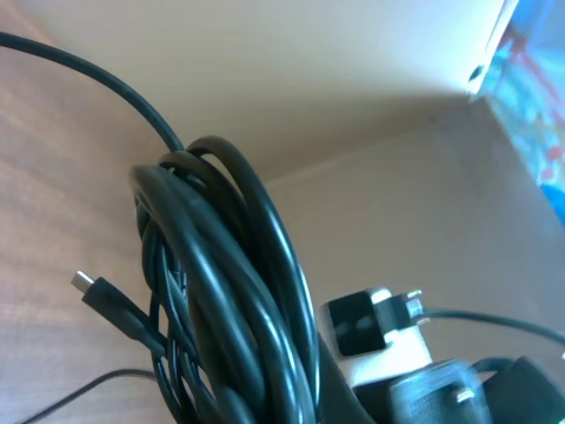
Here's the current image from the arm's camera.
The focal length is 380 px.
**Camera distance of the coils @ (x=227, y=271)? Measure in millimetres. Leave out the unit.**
69

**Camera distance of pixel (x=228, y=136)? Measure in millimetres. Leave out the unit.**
831

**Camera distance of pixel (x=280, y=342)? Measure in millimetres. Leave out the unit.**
63

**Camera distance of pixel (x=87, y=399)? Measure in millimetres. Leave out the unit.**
370

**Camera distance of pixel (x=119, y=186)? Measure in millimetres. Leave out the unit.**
565

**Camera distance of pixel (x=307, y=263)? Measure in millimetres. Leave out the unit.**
993

